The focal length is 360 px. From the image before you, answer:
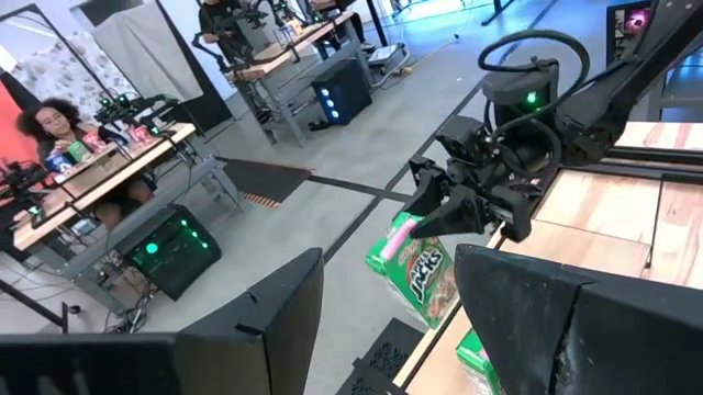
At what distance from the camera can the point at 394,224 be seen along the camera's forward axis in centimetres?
39.5

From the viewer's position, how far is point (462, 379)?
49.2 cm

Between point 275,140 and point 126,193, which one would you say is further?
point 275,140

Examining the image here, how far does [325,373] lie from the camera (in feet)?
5.127

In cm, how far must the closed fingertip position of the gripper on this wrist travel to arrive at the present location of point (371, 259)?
27.8

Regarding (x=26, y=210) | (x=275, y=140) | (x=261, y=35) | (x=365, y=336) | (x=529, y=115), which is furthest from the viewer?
(x=275, y=140)

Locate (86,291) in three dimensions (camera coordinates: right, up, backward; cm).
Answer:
(-178.2, -60.1, -233.5)

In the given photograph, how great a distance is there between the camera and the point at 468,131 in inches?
15.04

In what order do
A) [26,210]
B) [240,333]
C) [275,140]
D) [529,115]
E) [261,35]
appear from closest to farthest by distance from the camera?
[240,333], [529,115], [26,210], [261,35], [275,140]

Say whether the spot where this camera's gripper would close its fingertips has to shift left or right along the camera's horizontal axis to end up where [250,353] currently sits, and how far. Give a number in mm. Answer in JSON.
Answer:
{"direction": "left", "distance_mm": 26}

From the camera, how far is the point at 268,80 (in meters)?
3.270

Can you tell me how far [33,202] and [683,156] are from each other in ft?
10.127

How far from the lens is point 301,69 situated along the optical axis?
11.897ft

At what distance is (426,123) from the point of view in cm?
293.8

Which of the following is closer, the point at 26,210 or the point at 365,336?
the point at 365,336

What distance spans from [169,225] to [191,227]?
14.7cm

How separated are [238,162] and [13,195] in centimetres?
196.0

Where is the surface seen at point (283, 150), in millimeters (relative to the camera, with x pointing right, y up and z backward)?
(-739, 526, -3736)

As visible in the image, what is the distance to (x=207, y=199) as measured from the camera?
3.583 meters

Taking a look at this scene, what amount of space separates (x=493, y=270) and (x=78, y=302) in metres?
3.622

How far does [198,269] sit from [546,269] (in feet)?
9.128

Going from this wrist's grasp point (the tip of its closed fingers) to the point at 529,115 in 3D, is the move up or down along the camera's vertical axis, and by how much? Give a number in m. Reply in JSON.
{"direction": "up", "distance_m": 0.111}

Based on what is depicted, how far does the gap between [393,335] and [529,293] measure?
0.937 m

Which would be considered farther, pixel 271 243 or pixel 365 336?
pixel 271 243

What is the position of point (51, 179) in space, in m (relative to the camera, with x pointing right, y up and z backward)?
(-1.989, 0.141, -2.302)

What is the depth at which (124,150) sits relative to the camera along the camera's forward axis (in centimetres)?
231.8

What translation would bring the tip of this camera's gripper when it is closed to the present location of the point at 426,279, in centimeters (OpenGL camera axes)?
(7.2, -7.0, -29.3)
